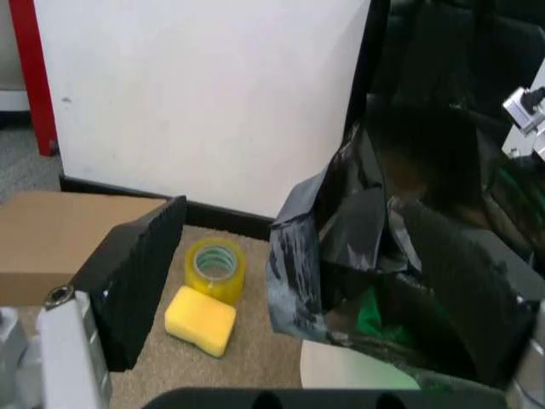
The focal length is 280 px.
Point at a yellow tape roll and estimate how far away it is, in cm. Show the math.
Pixel: (215, 260)
Opposite edges: (184, 261), (243, 275)
Size in the image = sqrt((243 - 184)^2 + (275 - 261)^2) = 61 px
Physical size ≈ 11.8 cm
Distance = focal length * physical size / size in the image = 280 * 11.8 / 61 = 54.2 cm
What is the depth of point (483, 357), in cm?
8.0
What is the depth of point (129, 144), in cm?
61.5
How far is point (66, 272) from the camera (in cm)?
45.1
